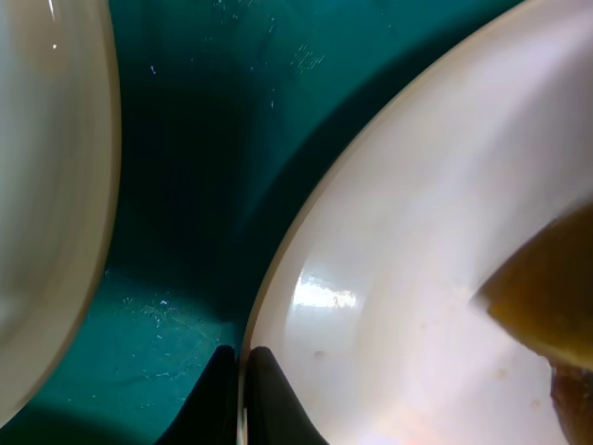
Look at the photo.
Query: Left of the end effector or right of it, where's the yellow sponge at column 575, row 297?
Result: right
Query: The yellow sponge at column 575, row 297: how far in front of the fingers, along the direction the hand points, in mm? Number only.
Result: 14
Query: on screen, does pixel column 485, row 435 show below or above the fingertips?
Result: below
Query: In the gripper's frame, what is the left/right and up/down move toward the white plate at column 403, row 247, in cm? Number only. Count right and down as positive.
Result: 4.2, -2.1
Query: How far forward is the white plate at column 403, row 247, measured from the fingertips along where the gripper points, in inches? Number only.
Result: 0.7
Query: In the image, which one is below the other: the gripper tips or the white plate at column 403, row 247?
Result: the gripper tips
